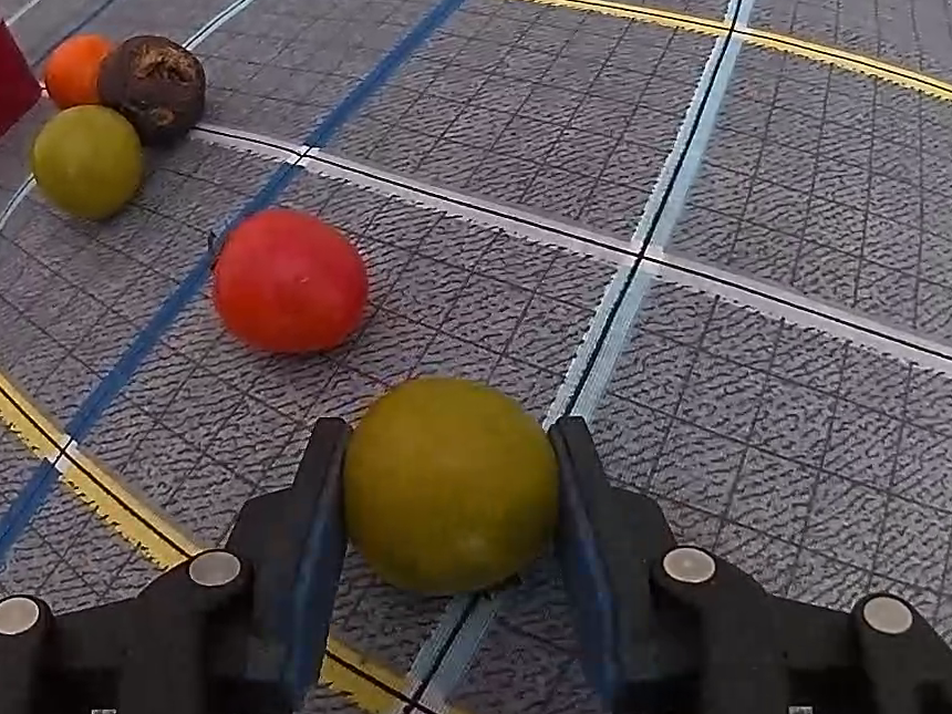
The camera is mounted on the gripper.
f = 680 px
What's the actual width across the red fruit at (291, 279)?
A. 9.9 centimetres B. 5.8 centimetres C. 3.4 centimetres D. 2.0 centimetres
C
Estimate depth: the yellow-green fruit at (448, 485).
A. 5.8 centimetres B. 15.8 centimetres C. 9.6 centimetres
C
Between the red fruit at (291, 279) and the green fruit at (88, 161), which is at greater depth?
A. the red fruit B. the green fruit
B
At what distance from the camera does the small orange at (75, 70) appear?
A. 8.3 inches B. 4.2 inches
A
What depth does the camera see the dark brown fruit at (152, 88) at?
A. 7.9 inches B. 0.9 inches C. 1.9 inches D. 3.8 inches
A
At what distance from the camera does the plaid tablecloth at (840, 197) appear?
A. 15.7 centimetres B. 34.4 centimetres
A
